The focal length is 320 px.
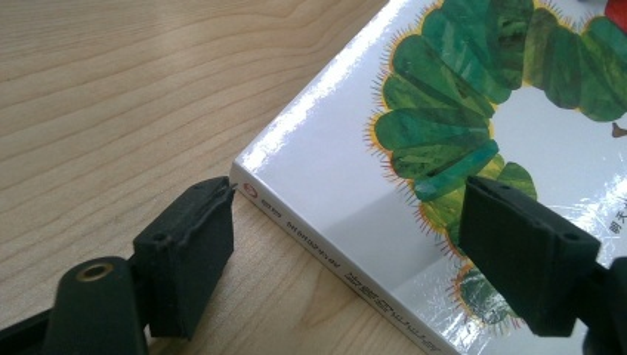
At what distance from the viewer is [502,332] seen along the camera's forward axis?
10.4 cm

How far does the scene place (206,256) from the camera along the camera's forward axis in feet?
0.246

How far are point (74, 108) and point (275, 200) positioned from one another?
0.280 ft

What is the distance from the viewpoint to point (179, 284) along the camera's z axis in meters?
0.063

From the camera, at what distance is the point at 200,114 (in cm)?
13.2

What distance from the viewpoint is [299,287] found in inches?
4.38

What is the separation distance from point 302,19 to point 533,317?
0.582ft

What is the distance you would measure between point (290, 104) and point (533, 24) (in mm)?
130

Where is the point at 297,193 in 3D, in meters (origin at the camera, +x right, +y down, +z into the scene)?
(-0.005, 0.004, 0.092)

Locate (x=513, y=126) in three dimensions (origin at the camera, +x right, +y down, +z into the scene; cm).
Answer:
(7.6, -1.9, 12.1)

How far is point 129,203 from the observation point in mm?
106

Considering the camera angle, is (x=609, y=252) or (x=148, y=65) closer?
(x=609, y=252)

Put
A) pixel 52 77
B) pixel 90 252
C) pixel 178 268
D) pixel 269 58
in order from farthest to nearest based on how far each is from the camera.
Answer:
pixel 269 58
pixel 52 77
pixel 90 252
pixel 178 268

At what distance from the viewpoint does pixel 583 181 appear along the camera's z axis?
12.0cm

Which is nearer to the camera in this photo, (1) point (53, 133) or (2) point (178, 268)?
(2) point (178, 268)

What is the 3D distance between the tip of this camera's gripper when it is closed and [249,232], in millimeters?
35

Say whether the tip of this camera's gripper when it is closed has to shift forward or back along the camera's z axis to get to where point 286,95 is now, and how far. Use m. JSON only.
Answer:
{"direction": "forward", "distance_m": 0.039}

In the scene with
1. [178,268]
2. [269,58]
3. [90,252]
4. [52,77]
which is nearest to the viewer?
[178,268]

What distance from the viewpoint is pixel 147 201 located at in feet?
0.357

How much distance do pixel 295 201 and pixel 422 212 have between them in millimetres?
39

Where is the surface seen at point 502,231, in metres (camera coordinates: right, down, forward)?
(0.045, 0.013, 0.076)

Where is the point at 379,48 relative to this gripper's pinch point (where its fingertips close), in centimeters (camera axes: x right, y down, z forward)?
(1.4, -5.5, 0.5)

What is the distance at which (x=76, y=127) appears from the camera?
11.3 cm

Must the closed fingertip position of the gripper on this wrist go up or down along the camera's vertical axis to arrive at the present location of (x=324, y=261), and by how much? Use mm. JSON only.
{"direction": "down", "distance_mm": 22}

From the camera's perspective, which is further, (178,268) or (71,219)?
(71,219)

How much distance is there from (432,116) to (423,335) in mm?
75
